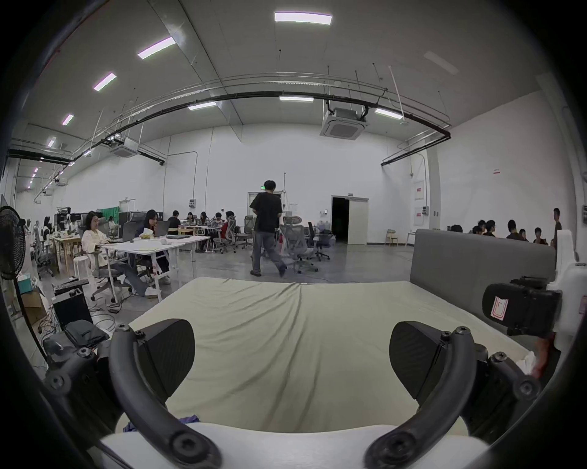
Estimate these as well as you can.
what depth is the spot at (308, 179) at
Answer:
~21.4 feet.
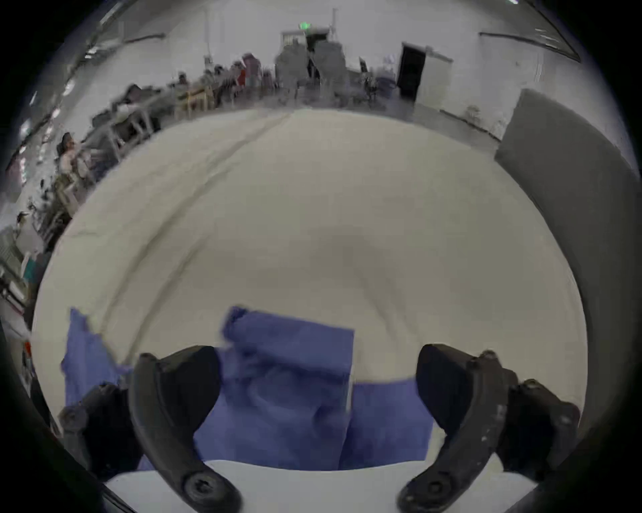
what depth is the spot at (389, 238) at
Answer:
~0.9 feet.
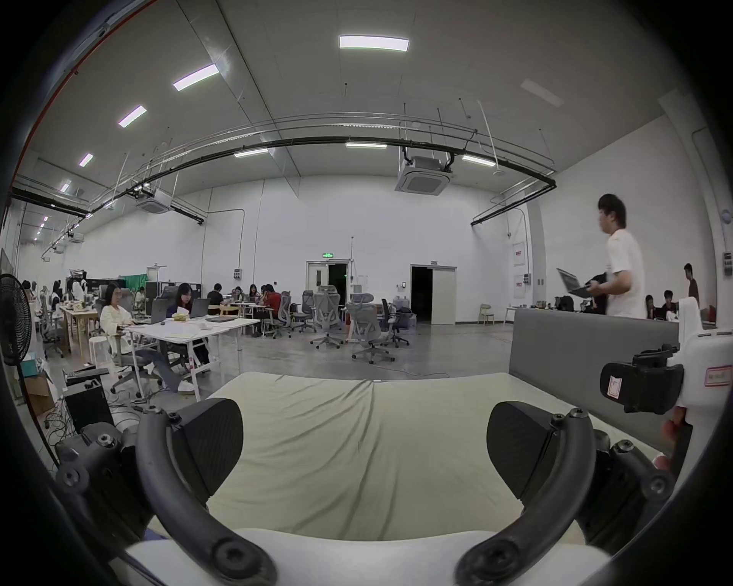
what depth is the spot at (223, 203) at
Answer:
~20.3 feet.
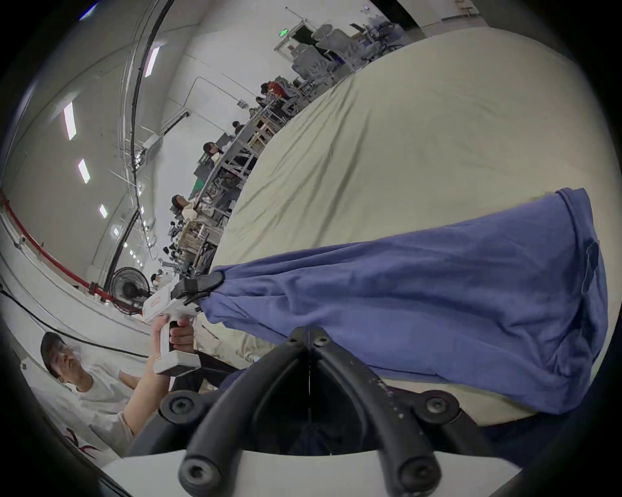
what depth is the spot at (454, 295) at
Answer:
~0.5 feet.
